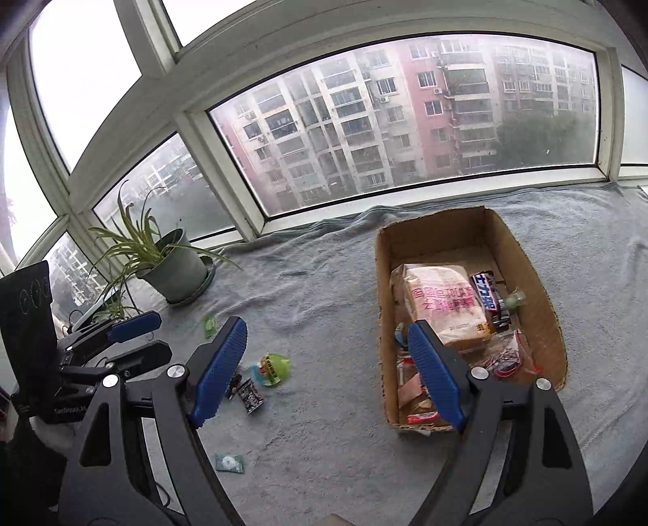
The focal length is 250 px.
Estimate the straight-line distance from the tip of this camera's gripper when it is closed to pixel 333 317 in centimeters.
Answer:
20.0

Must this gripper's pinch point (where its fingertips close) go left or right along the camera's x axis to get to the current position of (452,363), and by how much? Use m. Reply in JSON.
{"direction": "right", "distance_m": 0.045}

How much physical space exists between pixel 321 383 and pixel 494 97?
51.5 cm

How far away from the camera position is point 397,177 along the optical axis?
1.450ft

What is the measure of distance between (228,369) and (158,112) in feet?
1.555

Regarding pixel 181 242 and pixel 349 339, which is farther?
pixel 181 242

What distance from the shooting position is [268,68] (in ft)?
0.982

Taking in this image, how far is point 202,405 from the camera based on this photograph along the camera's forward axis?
0.061 meters

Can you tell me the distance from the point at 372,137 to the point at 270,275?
0.305 m

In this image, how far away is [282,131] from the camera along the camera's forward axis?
410 millimetres

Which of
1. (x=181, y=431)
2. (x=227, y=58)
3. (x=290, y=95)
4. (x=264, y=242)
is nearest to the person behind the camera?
(x=181, y=431)

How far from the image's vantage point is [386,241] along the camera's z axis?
0.333 meters

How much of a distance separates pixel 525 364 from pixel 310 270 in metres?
0.333

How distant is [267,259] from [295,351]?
21.7 cm

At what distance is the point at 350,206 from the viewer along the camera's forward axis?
1.574 ft

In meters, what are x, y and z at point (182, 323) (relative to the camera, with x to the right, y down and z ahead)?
(-0.285, 0.135, 0.425)

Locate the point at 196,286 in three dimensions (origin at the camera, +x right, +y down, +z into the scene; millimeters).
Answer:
(-271, 65, 473)

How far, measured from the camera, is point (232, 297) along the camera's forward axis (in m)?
0.428

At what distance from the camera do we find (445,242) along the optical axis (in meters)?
0.325

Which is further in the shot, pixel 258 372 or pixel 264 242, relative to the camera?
pixel 264 242

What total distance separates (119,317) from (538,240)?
0.894 meters

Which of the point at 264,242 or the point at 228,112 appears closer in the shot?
the point at 228,112

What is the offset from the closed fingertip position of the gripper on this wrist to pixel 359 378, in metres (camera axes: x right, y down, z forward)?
(0.036, 0.098, 0.120)

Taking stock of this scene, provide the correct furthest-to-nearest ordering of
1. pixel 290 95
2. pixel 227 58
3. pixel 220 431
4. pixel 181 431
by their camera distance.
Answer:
pixel 290 95 > pixel 227 58 > pixel 220 431 > pixel 181 431

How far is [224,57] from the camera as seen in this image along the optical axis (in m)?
0.261

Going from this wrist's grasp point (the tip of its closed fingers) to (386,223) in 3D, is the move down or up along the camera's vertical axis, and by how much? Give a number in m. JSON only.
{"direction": "up", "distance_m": 0.092}

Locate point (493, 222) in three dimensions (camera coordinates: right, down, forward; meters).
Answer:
(0.221, -0.043, 0.274)
